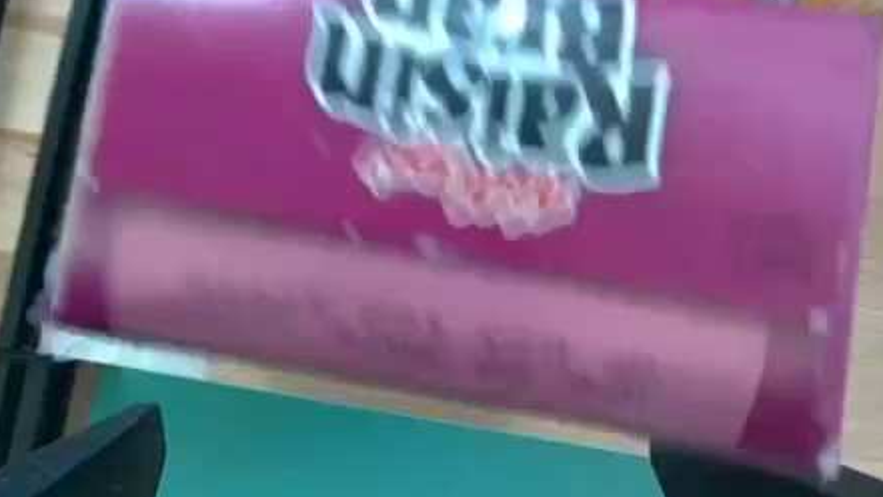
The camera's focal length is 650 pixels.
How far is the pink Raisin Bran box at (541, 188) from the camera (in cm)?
5.4
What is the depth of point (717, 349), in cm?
5.3
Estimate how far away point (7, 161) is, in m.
0.23
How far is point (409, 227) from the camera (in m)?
0.05
